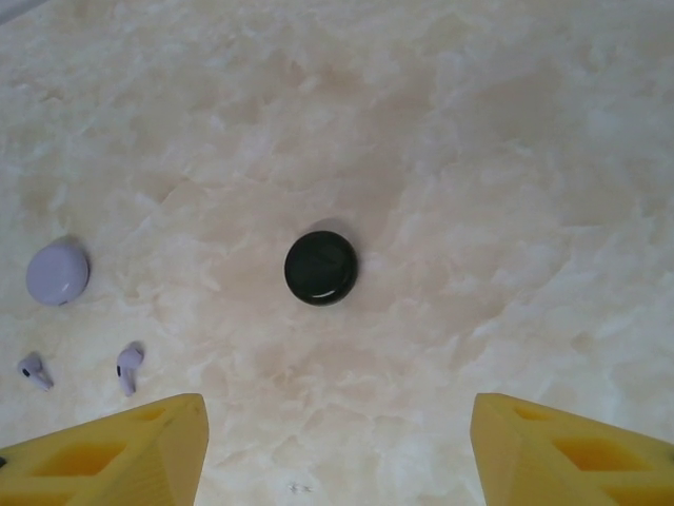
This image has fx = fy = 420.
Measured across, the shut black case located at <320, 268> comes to 2 in.
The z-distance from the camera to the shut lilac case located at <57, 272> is 12 in.
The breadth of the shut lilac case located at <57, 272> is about 2 in.
